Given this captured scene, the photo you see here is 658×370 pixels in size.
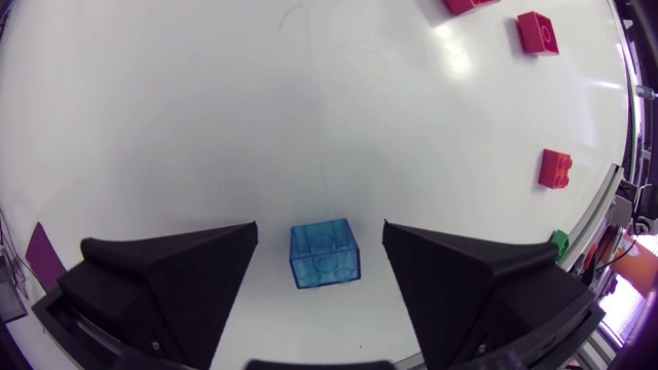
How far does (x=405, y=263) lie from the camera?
0.273ft

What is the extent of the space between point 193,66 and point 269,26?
1.76 inches

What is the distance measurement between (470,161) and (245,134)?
0.440 feet

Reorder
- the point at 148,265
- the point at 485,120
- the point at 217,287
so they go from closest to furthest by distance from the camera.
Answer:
1. the point at 148,265
2. the point at 217,287
3. the point at 485,120

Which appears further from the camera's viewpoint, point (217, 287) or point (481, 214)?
point (481, 214)

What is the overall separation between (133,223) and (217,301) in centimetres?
10.3

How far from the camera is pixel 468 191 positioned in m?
0.13

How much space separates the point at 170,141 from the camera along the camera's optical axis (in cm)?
10.9

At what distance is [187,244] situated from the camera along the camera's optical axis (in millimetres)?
59

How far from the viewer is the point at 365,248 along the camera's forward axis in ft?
0.44

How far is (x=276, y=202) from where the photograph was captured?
122 mm

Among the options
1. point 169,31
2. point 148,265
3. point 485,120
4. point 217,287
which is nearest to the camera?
point 148,265

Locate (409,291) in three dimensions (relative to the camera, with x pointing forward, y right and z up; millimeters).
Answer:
(78, 36, -49)

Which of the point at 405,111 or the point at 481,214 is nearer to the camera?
the point at 405,111

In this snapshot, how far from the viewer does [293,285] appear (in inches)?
5.35

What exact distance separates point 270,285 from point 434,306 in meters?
0.11

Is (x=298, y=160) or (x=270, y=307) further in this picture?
(x=270, y=307)

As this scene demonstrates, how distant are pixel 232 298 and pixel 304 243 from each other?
43 mm

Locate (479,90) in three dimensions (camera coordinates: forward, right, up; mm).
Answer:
(115, 101, 48)

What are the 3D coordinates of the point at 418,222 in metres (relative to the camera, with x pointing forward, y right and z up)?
(0.132, 0.061, -0.034)

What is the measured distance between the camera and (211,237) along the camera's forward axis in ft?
0.23

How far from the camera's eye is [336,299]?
5.58 inches

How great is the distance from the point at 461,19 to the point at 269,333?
0.26 m
